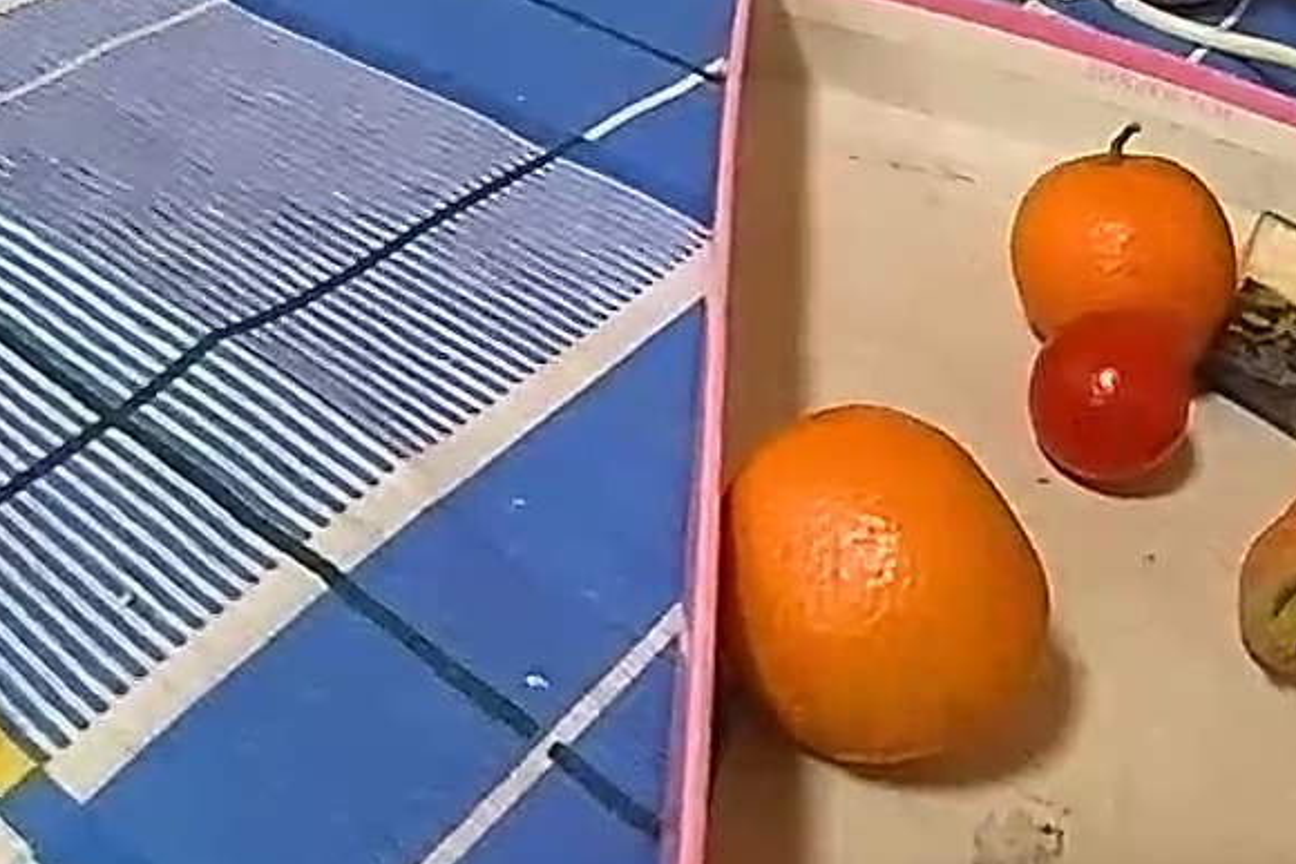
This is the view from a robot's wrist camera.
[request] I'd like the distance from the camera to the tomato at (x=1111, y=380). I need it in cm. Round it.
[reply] 19 cm
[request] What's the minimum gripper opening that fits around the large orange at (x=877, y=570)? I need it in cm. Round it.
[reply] 3 cm
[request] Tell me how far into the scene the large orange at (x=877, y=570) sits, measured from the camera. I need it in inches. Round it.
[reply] 6 in
